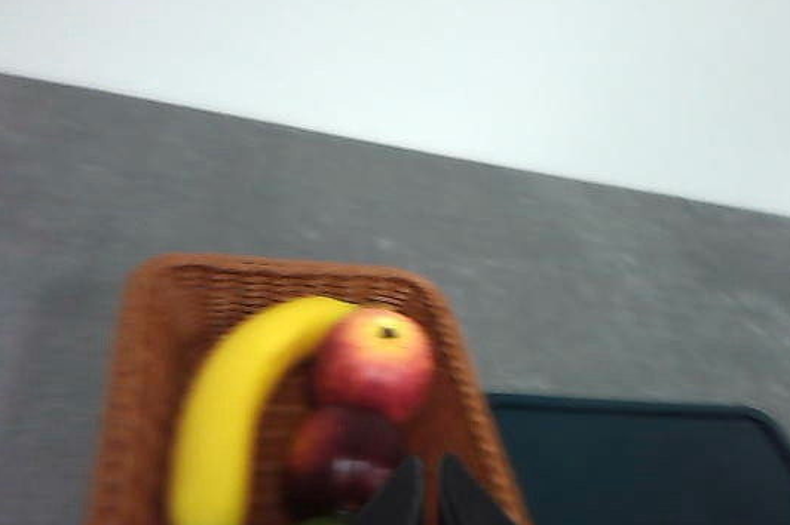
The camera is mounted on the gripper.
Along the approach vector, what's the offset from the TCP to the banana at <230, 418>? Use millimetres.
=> 200 millimetres
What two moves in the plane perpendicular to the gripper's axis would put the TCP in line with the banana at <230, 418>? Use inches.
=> 4.1 inches to the left and 4.0 inches down
